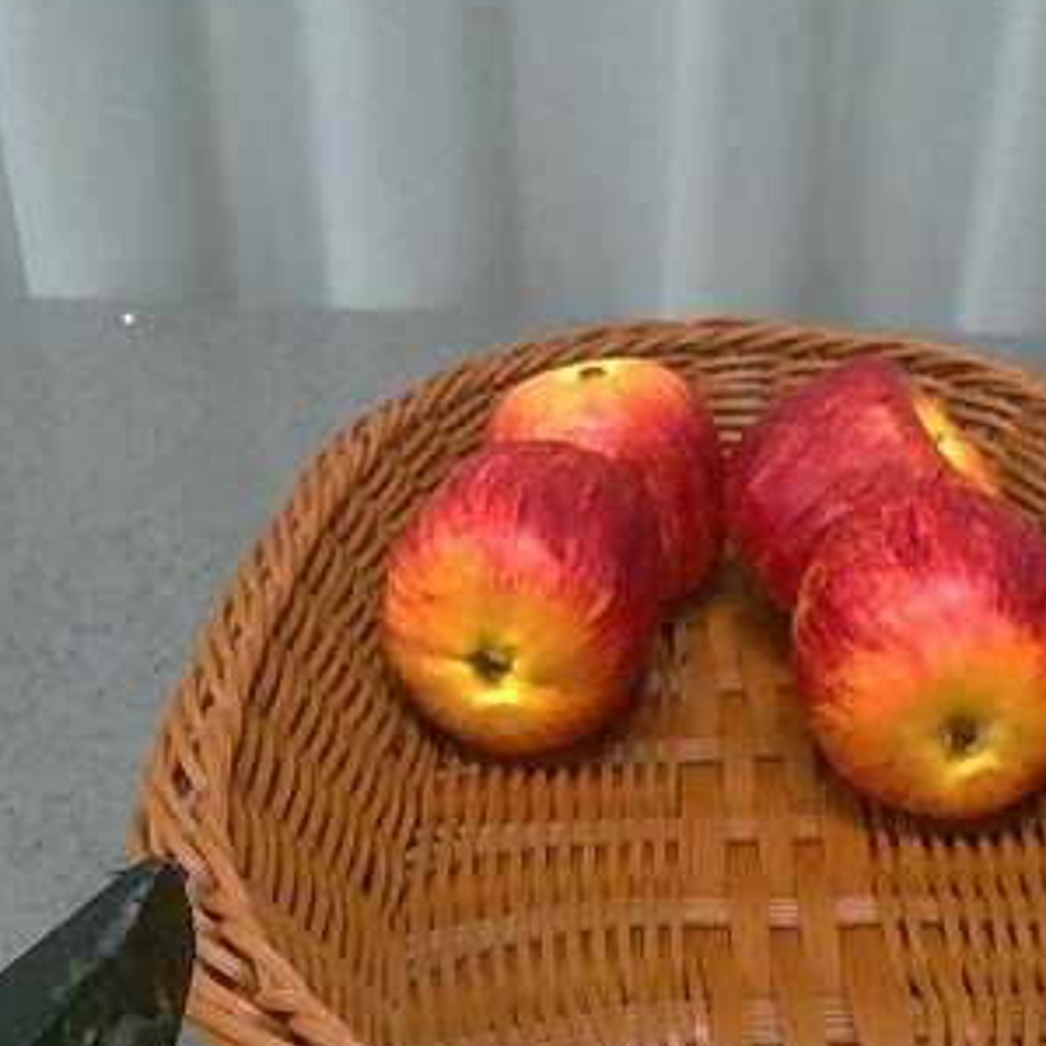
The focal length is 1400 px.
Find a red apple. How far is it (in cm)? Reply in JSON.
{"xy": [526, 568], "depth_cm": 30.0}
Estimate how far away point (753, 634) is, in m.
0.383
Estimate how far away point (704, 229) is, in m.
0.635
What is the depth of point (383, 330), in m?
0.630
